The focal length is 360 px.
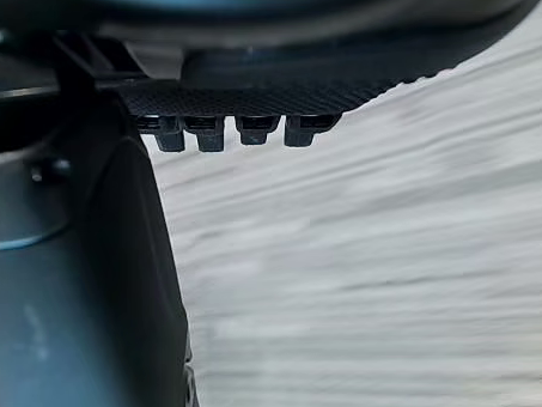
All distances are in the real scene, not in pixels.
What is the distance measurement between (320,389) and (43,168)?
0.613 m

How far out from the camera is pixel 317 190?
684 mm

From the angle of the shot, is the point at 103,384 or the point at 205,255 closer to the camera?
the point at 103,384

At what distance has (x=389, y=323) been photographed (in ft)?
1.812

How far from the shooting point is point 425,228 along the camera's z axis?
57.8cm

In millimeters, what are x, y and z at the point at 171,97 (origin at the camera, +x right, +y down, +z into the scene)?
(-18, -20, 67)

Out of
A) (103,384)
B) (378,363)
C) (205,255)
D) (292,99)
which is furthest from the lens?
(205,255)

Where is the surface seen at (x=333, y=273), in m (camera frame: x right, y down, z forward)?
(0.104, 0.119, 0.618)

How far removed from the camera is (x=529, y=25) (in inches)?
24.18

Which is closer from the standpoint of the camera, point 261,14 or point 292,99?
point 261,14

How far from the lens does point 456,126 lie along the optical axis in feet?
2.004

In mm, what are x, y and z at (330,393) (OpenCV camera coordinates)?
(92, 295, 556)

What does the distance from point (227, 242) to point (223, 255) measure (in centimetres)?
2.9

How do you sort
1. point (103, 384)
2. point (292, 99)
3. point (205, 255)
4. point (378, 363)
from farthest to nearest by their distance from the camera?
1. point (205, 255)
2. point (378, 363)
3. point (292, 99)
4. point (103, 384)

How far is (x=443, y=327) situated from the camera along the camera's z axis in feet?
1.709

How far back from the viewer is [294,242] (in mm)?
669

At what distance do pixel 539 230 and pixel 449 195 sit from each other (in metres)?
0.119

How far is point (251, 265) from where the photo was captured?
0.693 metres

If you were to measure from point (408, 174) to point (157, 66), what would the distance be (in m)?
0.614

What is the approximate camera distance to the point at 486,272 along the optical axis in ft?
1.711

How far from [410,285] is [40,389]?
575mm

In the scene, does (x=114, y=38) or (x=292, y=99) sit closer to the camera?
(x=114, y=38)

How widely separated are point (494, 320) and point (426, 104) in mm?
354
